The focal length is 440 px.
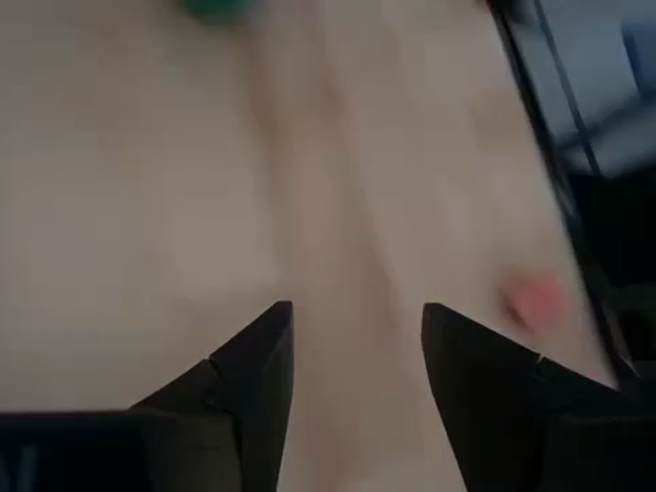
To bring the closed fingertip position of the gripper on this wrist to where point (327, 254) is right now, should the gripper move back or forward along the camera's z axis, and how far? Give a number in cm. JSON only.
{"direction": "forward", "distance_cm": 8.3}

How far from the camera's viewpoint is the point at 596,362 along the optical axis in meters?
0.272

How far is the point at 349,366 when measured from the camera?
0.183 metres

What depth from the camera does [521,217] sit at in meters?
0.274

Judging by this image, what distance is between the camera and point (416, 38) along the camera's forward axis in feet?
0.890

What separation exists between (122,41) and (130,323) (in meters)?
0.110

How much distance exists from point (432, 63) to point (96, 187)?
0.687 ft

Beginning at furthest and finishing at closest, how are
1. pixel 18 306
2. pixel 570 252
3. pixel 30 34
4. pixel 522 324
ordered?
1. pixel 570 252
2. pixel 522 324
3. pixel 30 34
4. pixel 18 306

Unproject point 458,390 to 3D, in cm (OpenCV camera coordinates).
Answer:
(2.5, 2.8, 8.5)

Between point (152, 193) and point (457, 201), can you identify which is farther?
point (457, 201)

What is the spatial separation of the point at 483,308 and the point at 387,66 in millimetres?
143

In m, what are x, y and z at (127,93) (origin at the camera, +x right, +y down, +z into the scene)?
(-0.076, -0.058, 0.166)

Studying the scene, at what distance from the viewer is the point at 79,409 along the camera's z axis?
0.135 m

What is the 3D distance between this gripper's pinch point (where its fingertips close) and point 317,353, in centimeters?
7.3

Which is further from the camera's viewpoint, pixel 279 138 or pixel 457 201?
pixel 457 201

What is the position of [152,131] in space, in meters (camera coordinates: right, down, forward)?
(-0.067, -0.043, 0.167)

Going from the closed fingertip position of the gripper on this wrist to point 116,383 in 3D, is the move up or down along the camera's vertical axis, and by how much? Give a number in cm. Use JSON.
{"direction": "down", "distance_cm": 2.4}

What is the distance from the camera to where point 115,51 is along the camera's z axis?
0.168m

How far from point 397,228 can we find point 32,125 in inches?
6.10

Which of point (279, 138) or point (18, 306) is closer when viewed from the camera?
point (18, 306)

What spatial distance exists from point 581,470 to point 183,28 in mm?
202

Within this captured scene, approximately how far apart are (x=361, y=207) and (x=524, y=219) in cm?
12.4

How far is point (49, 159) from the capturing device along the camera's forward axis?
0.146 meters

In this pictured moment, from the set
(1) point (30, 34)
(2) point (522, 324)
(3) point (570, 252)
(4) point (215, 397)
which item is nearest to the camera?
(4) point (215, 397)

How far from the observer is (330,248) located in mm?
194

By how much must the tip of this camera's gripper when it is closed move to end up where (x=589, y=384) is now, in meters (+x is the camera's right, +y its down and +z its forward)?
(0.032, 0.001, -0.043)

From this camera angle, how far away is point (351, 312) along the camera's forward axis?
0.191 metres
